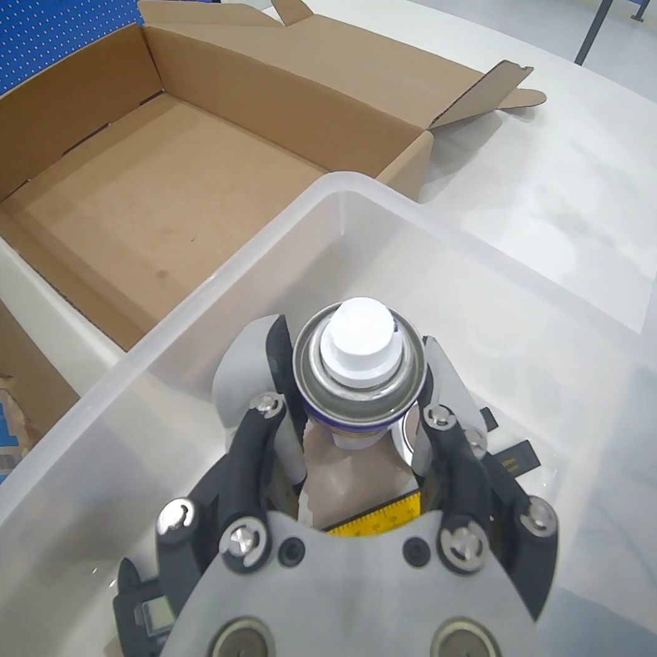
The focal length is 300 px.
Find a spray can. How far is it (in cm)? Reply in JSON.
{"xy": [358, 356], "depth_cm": 7.9}
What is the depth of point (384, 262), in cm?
14.8
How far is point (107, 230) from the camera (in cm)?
23.1
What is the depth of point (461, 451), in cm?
8.1
